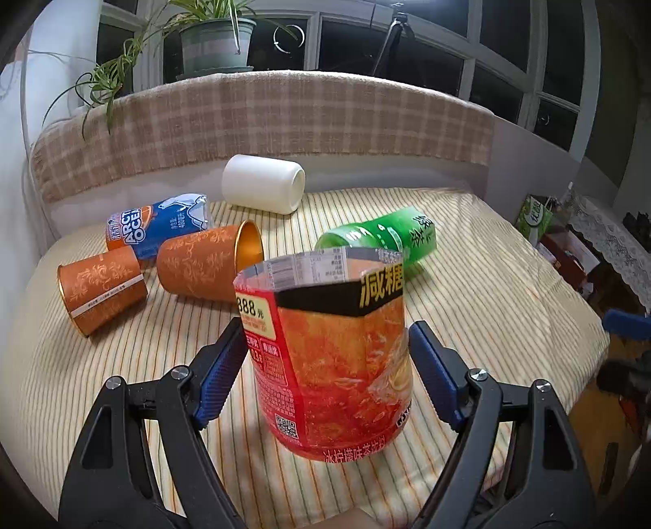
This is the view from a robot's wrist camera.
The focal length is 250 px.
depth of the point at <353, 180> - 41.1 cm
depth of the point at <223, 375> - 8.1 cm
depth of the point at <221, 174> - 34.5 cm
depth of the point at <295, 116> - 31.9 cm
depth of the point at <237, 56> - 31.4 cm
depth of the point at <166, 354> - 15.9 cm
